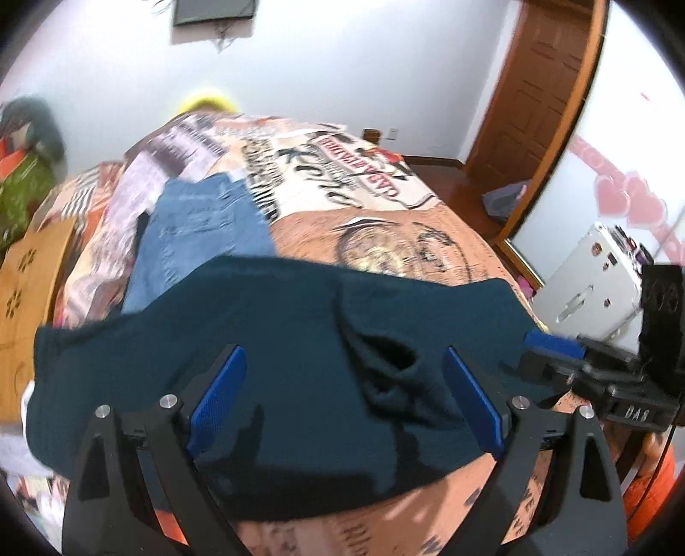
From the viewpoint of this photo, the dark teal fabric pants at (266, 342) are 8in away.
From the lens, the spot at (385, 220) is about 16in away.
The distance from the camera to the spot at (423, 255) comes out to 14in.
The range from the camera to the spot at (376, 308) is 10in.
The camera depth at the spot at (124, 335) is 7in.
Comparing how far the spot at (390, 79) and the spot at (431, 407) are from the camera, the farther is the spot at (390, 79).
